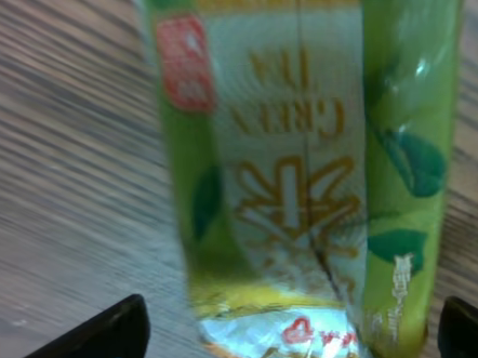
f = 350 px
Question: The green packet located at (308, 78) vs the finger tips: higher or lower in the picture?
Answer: Higher

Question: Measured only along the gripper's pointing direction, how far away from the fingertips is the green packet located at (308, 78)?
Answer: 0.018 meters

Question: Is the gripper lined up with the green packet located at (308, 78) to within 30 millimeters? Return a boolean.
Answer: False

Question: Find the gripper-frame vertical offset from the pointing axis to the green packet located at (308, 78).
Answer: 0.059 meters up

